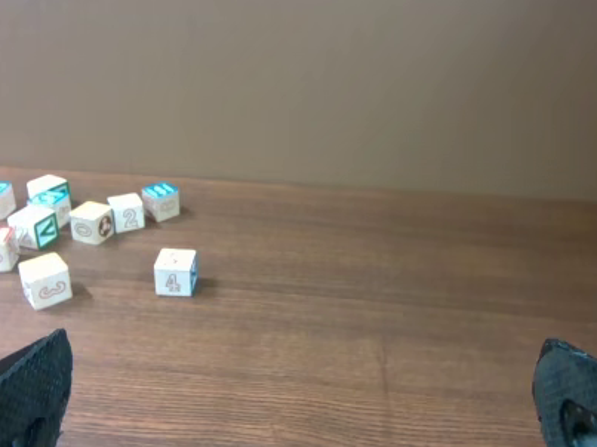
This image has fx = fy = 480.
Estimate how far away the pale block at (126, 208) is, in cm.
50.6
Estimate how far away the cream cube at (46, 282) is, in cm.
39.2
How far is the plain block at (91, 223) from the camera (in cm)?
48.0
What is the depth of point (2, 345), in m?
0.34
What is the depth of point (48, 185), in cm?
51.7
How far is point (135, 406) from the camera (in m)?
0.31
